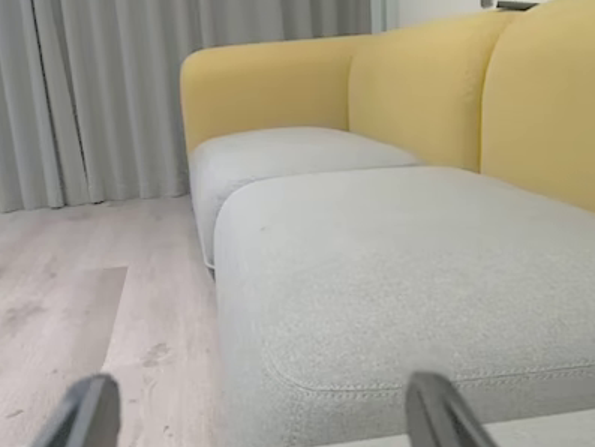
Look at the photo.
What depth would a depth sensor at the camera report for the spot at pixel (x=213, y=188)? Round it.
1.8 m

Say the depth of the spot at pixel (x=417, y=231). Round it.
0.9 m

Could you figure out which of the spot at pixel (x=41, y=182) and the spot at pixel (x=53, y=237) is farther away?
the spot at pixel (x=41, y=182)

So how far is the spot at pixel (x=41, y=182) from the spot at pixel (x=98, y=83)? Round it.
0.5 m

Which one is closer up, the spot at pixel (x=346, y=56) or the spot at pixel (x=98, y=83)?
the spot at pixel (x=346, y=56)

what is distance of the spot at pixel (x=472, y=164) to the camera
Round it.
1.7 m

